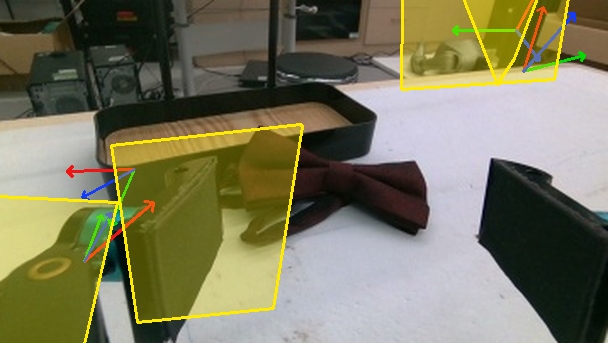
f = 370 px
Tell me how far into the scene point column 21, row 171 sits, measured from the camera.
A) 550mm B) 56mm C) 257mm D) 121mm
C
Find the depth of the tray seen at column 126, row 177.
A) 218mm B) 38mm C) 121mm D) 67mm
A
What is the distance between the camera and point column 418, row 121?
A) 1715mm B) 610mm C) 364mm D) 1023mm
C
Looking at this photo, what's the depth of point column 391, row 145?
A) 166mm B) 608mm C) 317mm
C
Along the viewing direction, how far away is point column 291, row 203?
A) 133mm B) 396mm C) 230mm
C
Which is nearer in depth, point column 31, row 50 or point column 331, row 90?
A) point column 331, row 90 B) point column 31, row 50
A
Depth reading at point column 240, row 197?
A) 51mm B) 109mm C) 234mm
C
